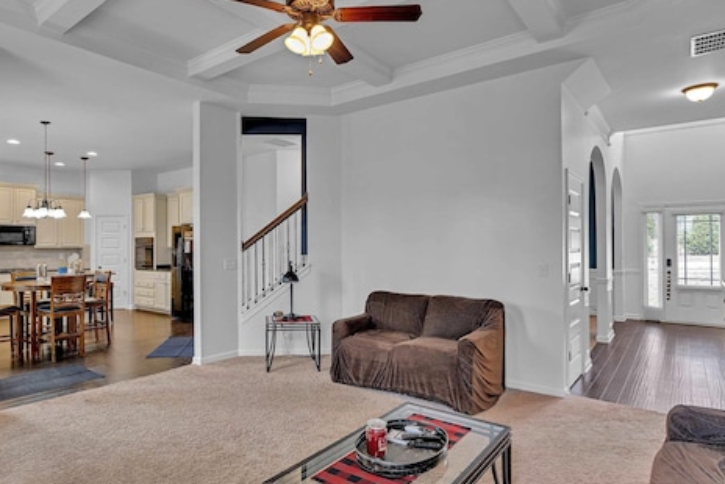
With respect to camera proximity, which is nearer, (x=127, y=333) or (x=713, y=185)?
(x=127, y=333)

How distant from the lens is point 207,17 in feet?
11.6

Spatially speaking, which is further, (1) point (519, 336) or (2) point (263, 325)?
(2) point (263, 325)

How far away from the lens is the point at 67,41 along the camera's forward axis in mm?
3448

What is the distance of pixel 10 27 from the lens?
3139 mm

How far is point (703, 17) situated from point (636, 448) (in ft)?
9.93

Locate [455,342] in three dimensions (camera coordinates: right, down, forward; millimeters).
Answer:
(803, 894, 4307)

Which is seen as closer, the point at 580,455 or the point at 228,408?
the point at 580,455

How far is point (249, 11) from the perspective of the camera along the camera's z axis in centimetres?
333

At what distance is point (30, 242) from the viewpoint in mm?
8112

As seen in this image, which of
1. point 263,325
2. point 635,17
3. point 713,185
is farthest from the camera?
point 713,185

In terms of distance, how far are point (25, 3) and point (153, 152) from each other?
474 cm

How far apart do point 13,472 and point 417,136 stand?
4.44 m

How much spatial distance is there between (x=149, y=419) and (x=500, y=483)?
8.05ft

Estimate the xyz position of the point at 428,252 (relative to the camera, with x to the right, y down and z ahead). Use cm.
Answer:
(67, 11, 506)

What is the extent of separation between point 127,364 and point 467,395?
3.60 meters

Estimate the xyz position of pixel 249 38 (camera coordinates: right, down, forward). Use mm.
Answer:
(-957, -1707, 3855)

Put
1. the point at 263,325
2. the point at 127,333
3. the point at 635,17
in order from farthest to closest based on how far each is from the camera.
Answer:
1. the point at 127,333
2. the point at 263,325
3. the point at 635,17

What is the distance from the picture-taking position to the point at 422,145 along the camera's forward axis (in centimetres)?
512

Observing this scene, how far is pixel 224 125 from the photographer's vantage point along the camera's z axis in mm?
5288

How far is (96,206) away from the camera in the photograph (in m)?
9.19

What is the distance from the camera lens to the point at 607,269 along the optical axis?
673 cm

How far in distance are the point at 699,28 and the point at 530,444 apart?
3.29 metres
